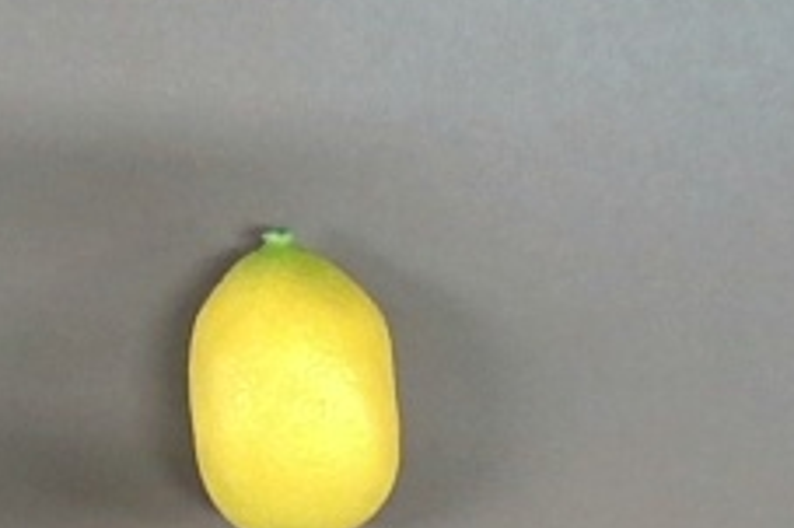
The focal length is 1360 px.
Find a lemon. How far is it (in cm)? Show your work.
Position in the image: (295, 410)
Opposite edges: (190, 393), (397, 393)
Apparent size = 397 − 190 = 207 px
Actual size ≈ 5.6 cm
Distance from the camera = focal length × actual size / apparent size = 1360 × 5.6 / 207 = 36.8 cm
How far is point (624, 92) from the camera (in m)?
0.395
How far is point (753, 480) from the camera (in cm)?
42.3
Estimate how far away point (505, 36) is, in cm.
39.2
